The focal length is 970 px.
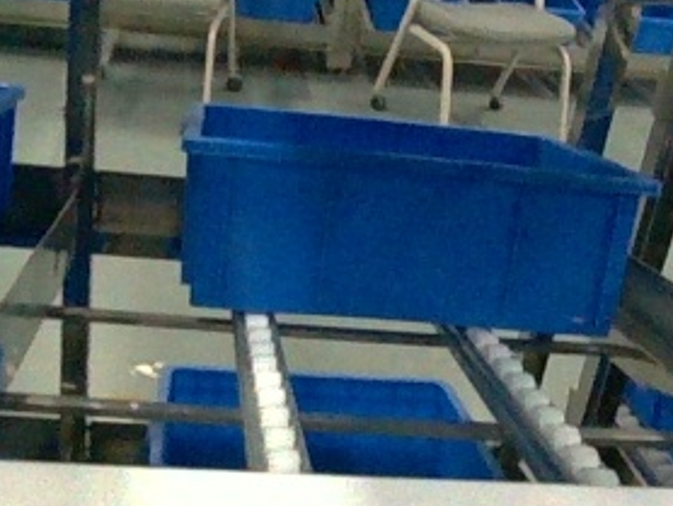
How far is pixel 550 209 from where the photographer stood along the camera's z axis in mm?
971

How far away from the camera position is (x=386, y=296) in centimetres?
98.3

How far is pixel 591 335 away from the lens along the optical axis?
1.02m

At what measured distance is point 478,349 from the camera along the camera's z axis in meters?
0.97

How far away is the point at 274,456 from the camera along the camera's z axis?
2.256 feet

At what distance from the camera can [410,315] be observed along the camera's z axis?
3.257 ft

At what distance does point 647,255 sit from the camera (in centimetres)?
124.9

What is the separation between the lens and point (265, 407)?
759 mm
